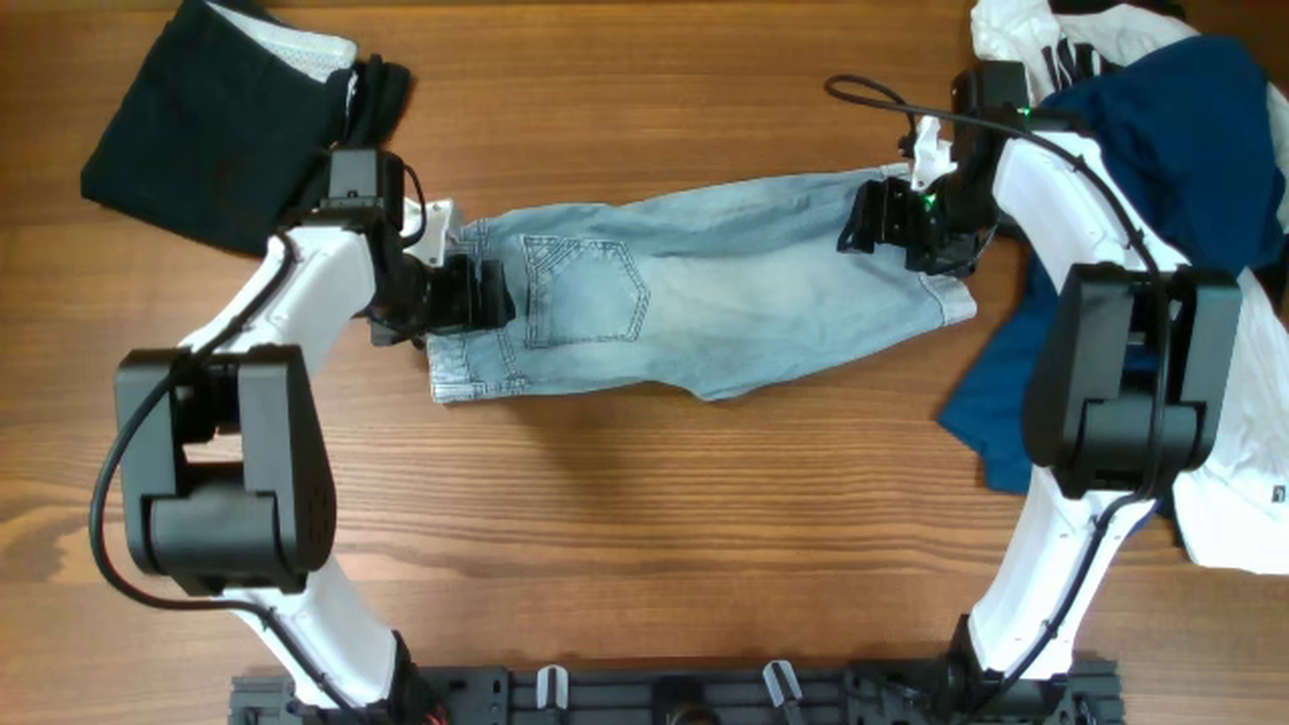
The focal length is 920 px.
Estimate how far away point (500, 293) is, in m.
0.844
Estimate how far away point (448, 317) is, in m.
0.829
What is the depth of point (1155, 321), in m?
0.550
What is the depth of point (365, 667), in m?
0.646
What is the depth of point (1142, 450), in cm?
53.2
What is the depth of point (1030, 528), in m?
0.616
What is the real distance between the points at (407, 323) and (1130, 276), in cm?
56.7
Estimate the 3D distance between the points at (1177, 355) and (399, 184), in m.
0.590
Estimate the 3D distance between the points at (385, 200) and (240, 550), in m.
0.360
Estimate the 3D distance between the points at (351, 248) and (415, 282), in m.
0.153
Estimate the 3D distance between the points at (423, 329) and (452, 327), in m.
0.029
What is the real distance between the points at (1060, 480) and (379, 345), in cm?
60.5
